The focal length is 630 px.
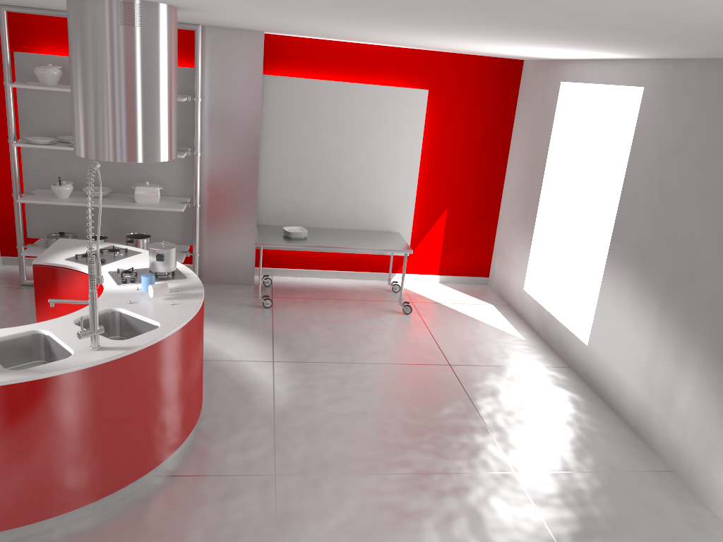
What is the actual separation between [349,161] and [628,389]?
3524mm

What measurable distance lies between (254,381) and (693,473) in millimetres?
3057

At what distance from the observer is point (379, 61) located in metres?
6.62

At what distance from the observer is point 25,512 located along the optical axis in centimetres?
300

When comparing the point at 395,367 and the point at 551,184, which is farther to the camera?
the point at 551,184

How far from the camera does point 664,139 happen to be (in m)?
4.37

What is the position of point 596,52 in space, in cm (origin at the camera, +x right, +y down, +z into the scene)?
(167, -156, 446)

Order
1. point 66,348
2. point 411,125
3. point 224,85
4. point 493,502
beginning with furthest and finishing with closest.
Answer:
1. point 411,125
2. point 224,85
3. point 493,502
4. point 66,348

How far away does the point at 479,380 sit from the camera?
513cm

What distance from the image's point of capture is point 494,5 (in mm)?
2354

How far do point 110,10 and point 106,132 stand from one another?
27.4 inches

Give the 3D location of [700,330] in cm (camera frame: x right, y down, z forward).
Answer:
(213, 38, 394)

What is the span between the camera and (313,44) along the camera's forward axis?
21.2 ft

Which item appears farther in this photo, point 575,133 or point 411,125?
point 411,125

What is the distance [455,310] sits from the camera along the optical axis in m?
6.66

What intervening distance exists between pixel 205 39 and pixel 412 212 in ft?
9.00

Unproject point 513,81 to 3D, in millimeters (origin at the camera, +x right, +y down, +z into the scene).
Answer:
(1673, -2085, 6886)

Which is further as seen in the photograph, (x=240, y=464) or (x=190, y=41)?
(x=190, y=41)

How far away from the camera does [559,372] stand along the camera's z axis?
5417mm

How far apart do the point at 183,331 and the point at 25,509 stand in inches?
45.1

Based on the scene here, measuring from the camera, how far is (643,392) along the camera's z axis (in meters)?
4.49

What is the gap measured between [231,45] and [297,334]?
2.85 meters

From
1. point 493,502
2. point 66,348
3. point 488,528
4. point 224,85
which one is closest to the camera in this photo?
point 66,348
